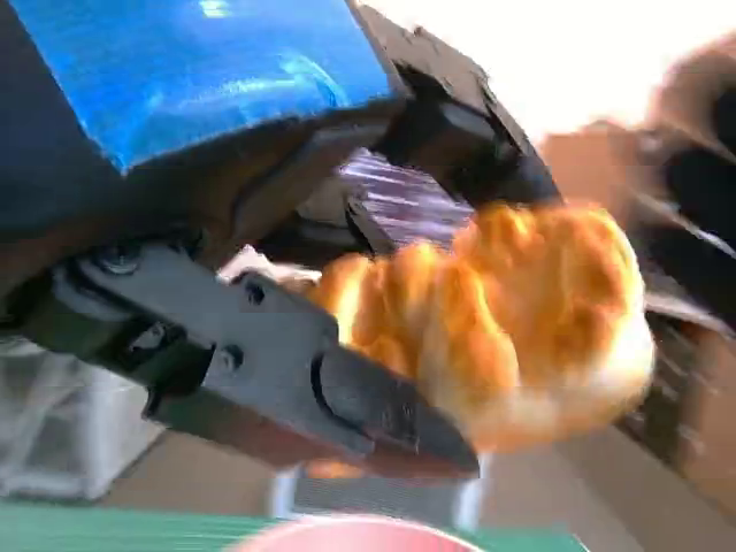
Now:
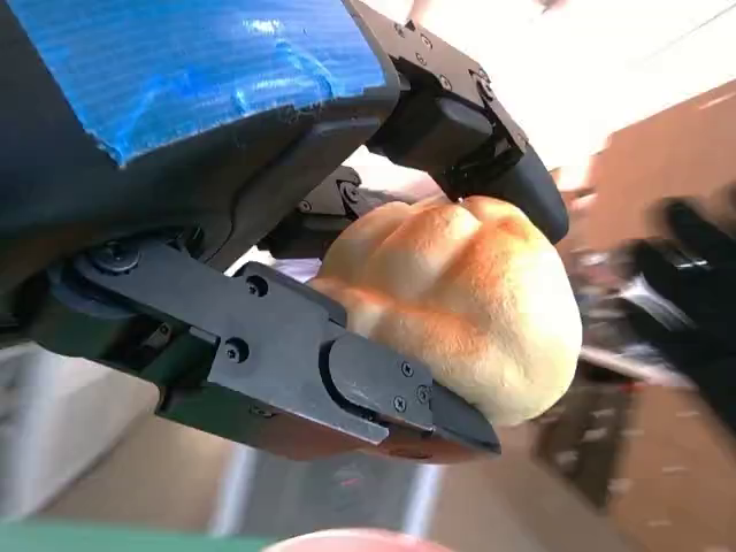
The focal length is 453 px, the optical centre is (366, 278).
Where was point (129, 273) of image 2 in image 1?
on the gripper
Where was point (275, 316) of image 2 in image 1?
moved
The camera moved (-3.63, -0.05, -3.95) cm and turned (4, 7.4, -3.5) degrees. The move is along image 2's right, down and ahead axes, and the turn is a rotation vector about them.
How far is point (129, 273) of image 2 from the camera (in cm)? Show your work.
In image 1: it moves with the camera, so can't triangulate
Depth by eye ≈ 6.2 cm
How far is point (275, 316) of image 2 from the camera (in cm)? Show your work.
In image 1: it moved, so can't triangulate
Depth by eye ≈ 7.6 cm
